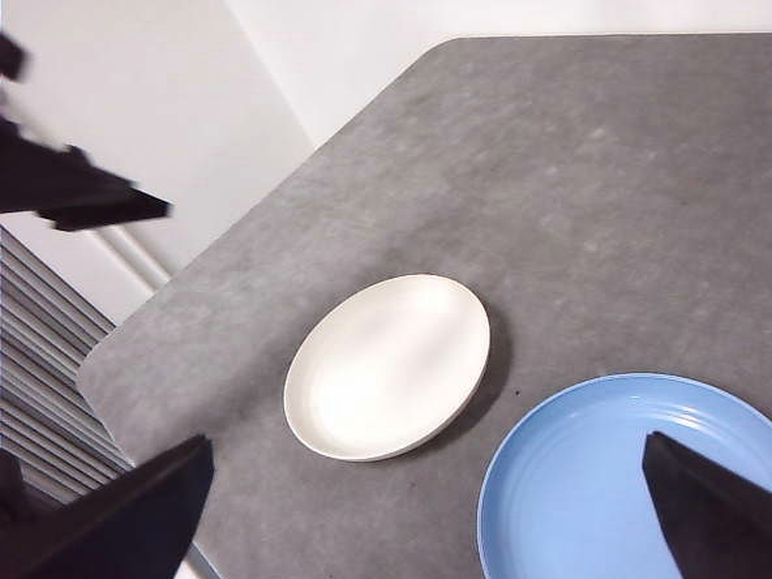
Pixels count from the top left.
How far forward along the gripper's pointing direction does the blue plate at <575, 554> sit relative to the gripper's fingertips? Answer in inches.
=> About 7.3 inches, forward only.
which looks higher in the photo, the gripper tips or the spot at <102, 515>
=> In the photo, the gripper tips appear higher than the spot at <102, 515>.
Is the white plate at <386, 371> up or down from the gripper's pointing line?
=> Go down.
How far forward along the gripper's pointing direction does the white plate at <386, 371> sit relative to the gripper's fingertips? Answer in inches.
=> About 14.8 inches, forward only.
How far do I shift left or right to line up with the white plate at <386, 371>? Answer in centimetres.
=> Around 3.8 centimetres left.
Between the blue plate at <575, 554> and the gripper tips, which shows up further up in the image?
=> In the image, the gripper tips appear further up.
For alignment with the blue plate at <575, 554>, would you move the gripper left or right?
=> Looks like right.
